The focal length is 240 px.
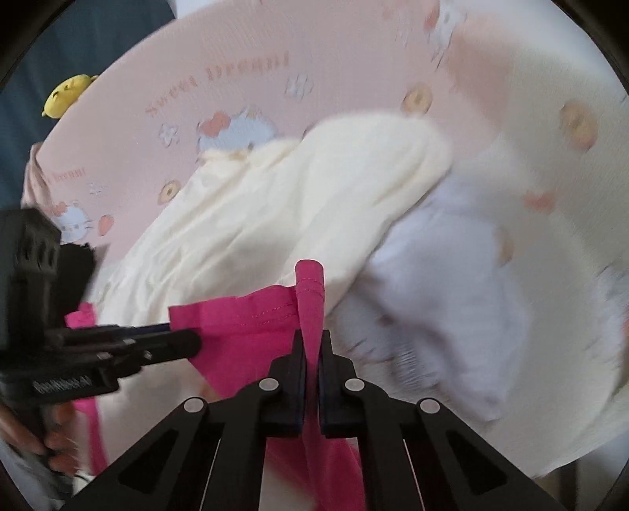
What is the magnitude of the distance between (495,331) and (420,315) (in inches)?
2.70

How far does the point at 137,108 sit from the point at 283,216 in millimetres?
460

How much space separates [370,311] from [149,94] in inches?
23.32

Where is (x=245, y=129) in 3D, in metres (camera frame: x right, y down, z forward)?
(-0.136, -0.299, 0.431)

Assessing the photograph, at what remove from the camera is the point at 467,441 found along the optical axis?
0.155ft

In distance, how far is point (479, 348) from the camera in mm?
153

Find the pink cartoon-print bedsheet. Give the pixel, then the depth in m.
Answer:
(235, 79), 0.360 m

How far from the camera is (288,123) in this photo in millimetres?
433

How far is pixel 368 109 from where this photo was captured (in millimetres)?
407

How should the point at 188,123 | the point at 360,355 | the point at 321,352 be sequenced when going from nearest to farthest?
1. the point at 321,352
2. the point at 360,355
3. the point at 188,123

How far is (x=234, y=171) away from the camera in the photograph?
1.250 ft

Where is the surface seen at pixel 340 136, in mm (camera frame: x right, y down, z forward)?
(38, -183, 286)

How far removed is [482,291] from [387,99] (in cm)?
43.7

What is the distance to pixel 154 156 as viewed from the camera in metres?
0.42

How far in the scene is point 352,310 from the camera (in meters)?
0.21

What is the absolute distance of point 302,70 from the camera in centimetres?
36.5

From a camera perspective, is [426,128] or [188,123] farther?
[188,123]

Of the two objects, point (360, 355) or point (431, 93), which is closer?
point (360, 355)
